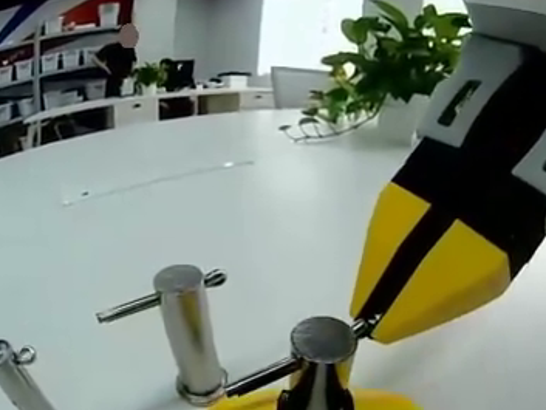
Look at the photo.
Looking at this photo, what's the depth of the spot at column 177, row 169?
roughly 18.5 inches
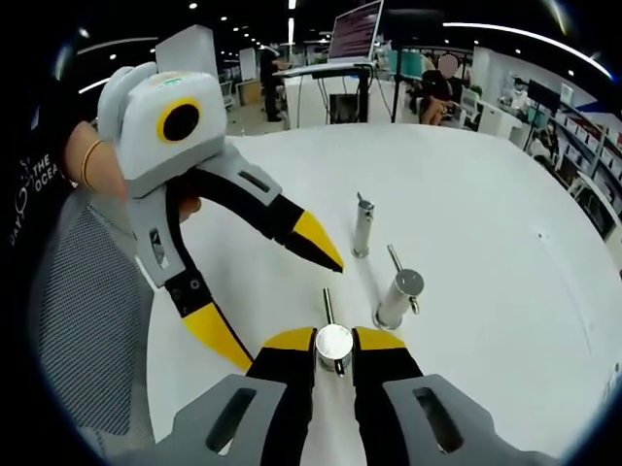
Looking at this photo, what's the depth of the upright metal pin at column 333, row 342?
roughly 3.8 inches
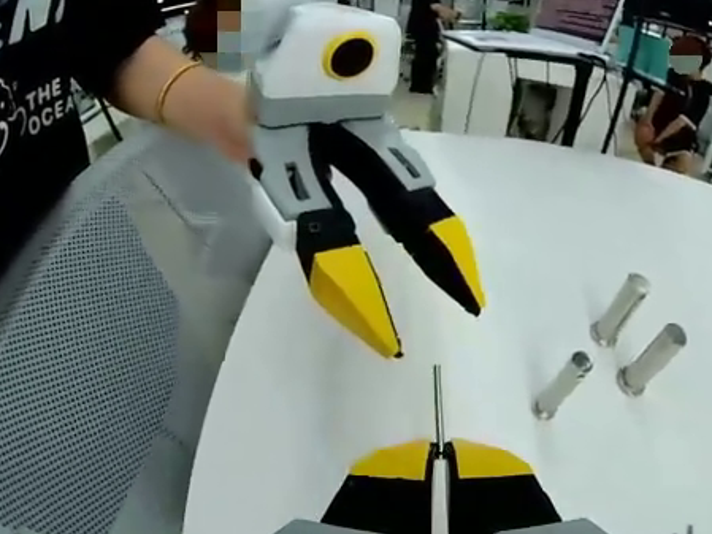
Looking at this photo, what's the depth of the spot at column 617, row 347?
roughly 7.8 inches
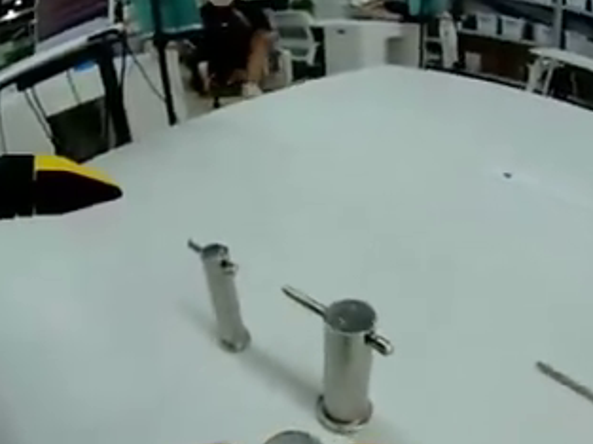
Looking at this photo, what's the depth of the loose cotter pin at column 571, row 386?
roughly 6.6 inches
